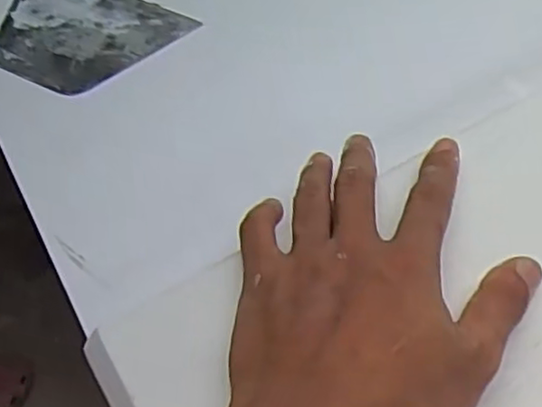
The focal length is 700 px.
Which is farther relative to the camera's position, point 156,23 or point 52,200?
point 156,23

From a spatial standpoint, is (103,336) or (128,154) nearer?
(103,336)

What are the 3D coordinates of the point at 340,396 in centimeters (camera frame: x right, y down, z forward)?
(2.5, 7.0, 25.4)

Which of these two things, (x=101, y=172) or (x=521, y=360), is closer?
(x=521, y=360)

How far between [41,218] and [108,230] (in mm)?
39

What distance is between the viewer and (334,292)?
29.4 cm

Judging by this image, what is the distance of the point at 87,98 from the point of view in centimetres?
44.9

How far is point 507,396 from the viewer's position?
0.976 feet

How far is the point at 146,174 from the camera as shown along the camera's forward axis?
42.1 centimetres

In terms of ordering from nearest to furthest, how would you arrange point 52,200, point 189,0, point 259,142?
point 52,200 < point 259,142 < point 189,0

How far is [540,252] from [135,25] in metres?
0.31

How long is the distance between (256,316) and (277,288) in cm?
1.5

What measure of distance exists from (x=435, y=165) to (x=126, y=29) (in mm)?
248

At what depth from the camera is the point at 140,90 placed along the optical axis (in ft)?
1.49

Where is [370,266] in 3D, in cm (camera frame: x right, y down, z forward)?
(4.3, 2.7, 30.3)

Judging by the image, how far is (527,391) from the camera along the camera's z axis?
0.983 ft

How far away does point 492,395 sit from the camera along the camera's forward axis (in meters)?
0.30

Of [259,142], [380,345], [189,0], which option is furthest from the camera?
[189,0]

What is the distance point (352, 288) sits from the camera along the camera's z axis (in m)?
0.29

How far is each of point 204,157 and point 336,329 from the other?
18.9 centimetres

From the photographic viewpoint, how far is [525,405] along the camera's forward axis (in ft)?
0.97

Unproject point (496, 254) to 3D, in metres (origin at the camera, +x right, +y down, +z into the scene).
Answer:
(0.107, 0.024, 0.335)

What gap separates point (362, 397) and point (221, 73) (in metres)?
0.28
